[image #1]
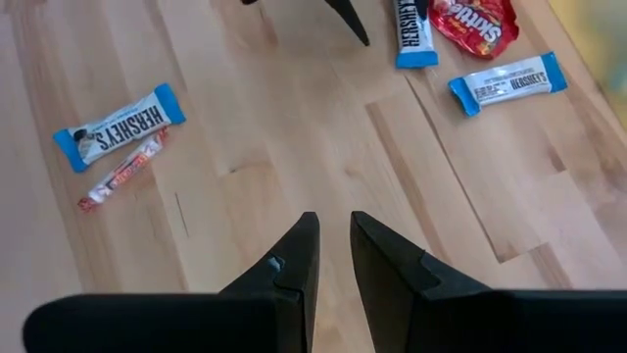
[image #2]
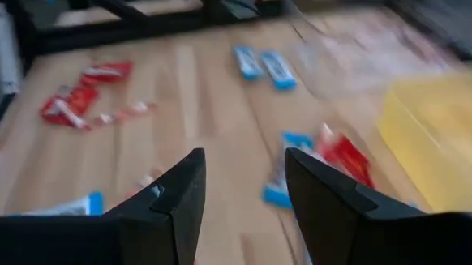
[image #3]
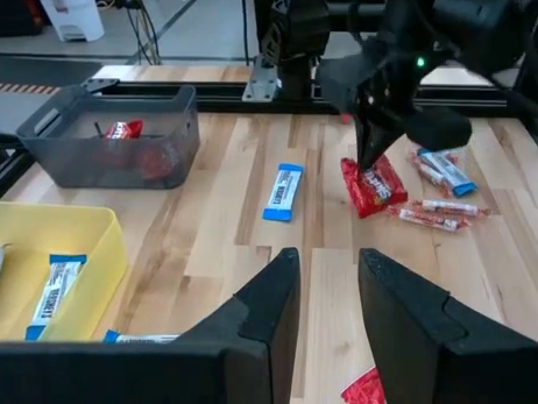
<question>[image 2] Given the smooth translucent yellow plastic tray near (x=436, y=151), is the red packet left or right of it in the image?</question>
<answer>left</answer>
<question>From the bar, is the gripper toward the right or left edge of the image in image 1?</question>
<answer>right</answer>
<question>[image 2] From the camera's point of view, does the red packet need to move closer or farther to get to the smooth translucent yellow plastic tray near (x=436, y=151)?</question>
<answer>closer</answer>
